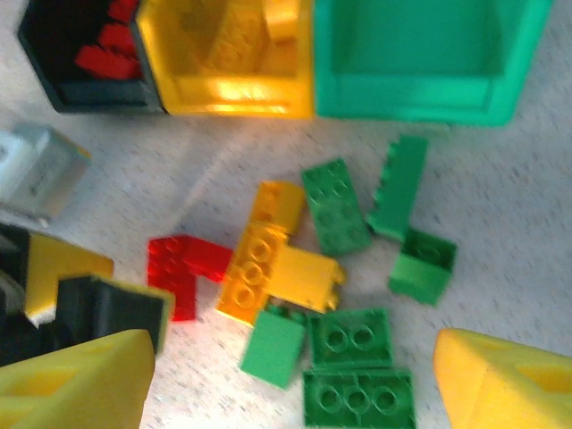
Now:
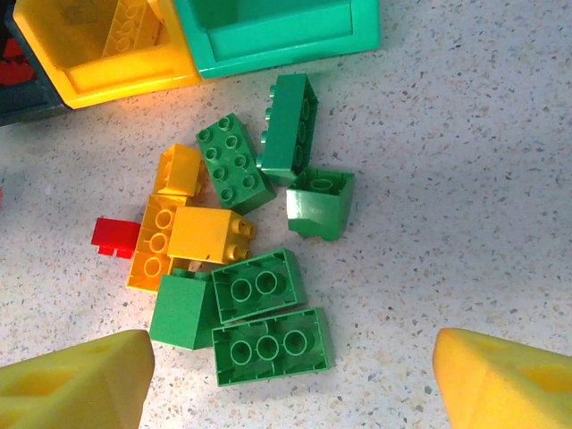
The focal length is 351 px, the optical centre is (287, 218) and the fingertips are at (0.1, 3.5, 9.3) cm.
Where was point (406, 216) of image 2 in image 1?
[500, 294]
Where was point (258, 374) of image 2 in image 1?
[344, 422]
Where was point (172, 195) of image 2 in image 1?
[272, 229]
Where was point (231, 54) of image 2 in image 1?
[354, 102]
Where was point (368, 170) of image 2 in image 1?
[468, 241]
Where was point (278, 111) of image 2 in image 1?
[397, 172]
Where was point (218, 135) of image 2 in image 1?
[326, 178]
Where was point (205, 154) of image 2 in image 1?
[309, 193]
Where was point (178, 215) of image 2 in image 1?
[280, 254]
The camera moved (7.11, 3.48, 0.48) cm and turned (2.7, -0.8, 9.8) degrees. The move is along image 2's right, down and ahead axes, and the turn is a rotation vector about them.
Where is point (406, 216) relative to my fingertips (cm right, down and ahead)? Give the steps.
In image 1: (500, 294)
Lens distortion: small
With the camera's turn undone = (500, 294) rotated by (-2.7, 0.8, -9.8) degrees = (520, 274)
Parallax in x = 520 - 406 = 114 px
Pixels from centre = 520 - 287 = 233 px
Depth = (focal length × move right - pixels from centre × move ahead) / parallax = (351 × 7.11 - 233 × 0.48) / 114 = (2495.61 - 111.84) / 114 = 2383.77 / 114 = 20.9 cm
Right of the camera = (x - centre x) × depth / focal length = (406 - 287) × 20.9 / 351 = 7.1 cm
Down from the camera = (y - centre y) × depth / focal length = (216 - 218) × 20.9 / 351 = -0.1 cm
Offset = (right, down, depth) - fingertips = (7.1, -0.1, 20.9) - (0.1, 3.5, 9.3) = (7.0, -3.6, 11.6) cm
Would the fingertips close on that exact spot? no
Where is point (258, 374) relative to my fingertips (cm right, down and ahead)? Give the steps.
In image 1: (344, 422)
Lens distortion: small
With the camera's turn undone = (344, 422) rotated by (-2.7, 0.8, -9.8) degrees = (387, 432)
Parallax in x = 387 - 258 = 129 px
Pixels from centre = 387 - 287 = 100 px
Depth = (focal length × move right - pixels from centre × move ahead) / parallax = (351 × 7.11 - 100 × 0.48) / 129 = (2495.61 - 48) / 129 = 2447.61 / 129 = 19.0 cm
Right of the camera = (x - centre x) × depth / focal length = (258 - 287) × 19.0 / 351 = -1.6 cm
Down from the camera = (y - centre y) × depth / focal length = (374 - 218) × 19.0 / 351 = 8.4 cm
Offset = (right, down, depth) - fingertips = (-1.6, 8.4, 19.0) - (0.1, 3.5, 9.3) = (-1.7, 4.9, 9.7) cm
Would the fingertips close on that exact spot? no
